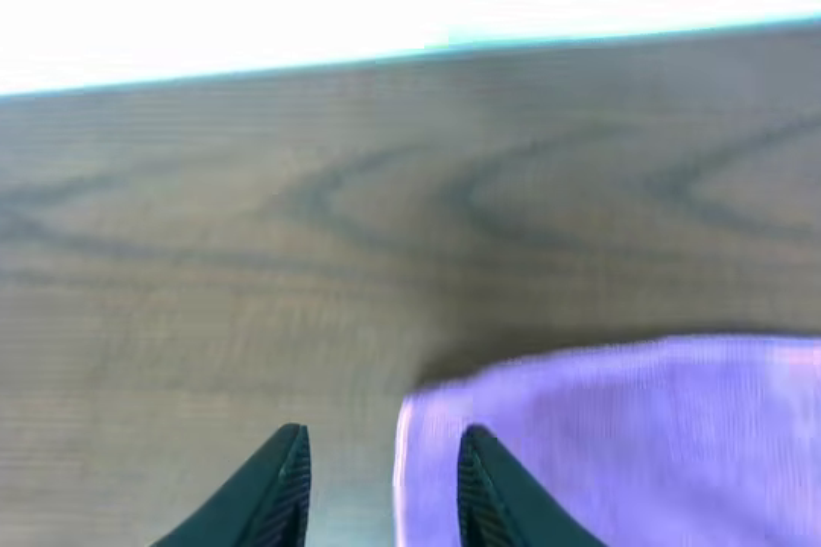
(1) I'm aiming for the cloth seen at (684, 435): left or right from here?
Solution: right
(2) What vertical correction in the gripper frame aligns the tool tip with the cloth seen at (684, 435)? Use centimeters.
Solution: down: 9.1
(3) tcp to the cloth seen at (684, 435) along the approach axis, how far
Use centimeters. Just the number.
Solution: 9.7
